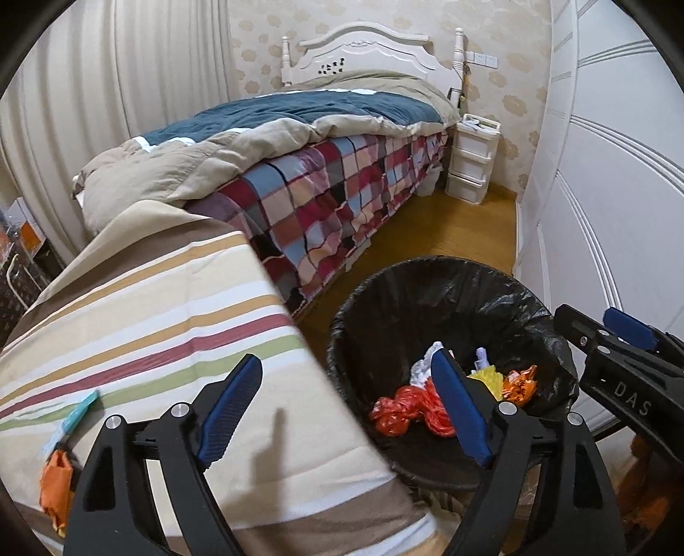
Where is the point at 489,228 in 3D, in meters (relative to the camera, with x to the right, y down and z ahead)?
(0.867, -0.353, 1.360)

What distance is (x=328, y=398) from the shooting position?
134 mm

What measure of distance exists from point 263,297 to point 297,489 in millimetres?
131

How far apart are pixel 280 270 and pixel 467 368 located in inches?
15.20

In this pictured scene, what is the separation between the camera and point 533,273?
2.539ft

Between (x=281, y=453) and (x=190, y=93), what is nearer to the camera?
(x=281, y=453)

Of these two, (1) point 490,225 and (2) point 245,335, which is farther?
(1) point 490,225

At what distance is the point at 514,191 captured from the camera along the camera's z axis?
5.220 feet

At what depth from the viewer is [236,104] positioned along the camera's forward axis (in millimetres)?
1240

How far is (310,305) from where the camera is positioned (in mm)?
663

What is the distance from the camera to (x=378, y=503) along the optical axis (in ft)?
0.297

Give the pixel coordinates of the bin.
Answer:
(534,294)

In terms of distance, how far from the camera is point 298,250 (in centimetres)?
54.8

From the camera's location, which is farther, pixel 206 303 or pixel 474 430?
pixel 206 303

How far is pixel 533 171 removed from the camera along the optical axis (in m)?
1.254

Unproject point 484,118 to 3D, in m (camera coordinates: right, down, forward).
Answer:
(0.999, -1.194, 1.365)

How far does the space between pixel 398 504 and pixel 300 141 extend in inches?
22.10

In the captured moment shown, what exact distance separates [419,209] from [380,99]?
71.0 cm
